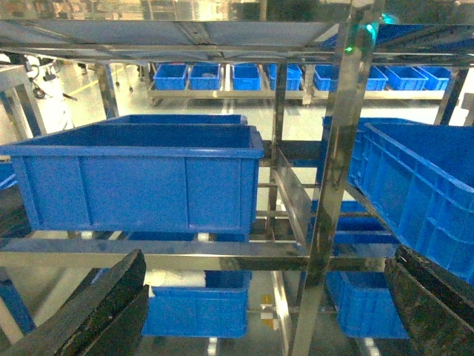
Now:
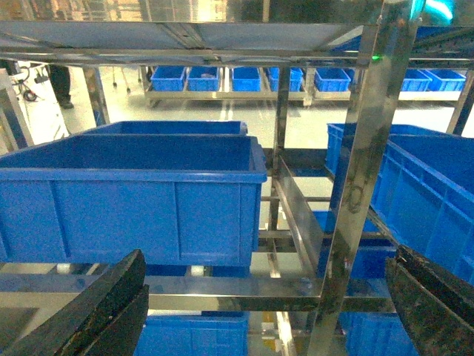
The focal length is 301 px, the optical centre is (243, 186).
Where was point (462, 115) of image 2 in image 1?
[447, 111]
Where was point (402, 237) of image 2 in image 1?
[384, 211]
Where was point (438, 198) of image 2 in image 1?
[410, 172]
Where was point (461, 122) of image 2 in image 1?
[446, 117]
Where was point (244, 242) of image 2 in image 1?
[244, 211]
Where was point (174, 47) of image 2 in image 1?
[183, 43]
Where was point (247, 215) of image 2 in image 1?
[247, 187]
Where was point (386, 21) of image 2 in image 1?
[354, 20]
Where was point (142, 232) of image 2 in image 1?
[156, 202]
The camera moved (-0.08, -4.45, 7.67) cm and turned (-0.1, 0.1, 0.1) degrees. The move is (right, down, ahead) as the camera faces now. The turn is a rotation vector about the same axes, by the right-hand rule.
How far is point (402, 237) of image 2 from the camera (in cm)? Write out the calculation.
In image 1: (384, 211)
Lens distortion: small
Corrected for the turn = (384, 211) rotated by (0.1, -0.1, -0.1) degrees = (383, 210)
Parallax in y = 210 - 237 = -27 px
Pixels from centre = 210 - 186 = 24 px
Depth = (focal length * move down - pixels from centre * move ahead) / parallax = (301 * (-4.45) - 24 * 7.67) / (-27) = (-1339.45 - 184.08) / (-27) = -1523.53 / (-27) = 56.4 cm
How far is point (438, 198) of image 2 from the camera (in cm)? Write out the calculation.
In image 1: (410, 172)
Lens distortion: small
Corrected for the turn = (410, 172) rotated by (0.1, -0.1, -0.1) degrees = (409, 171)
Parallax in x = 409 - 438 = -29 px
Pixels from centre = 409 - 243 = 166 px
Depth = (focal length * move right - pixels from centre * move ahead) / parallax = (301 * (-0.08) - 166 * 7.67) / (-29) = (-24.08 - 1273.22) / (-29) = -1297.3 / (-29) = 44.7 cm
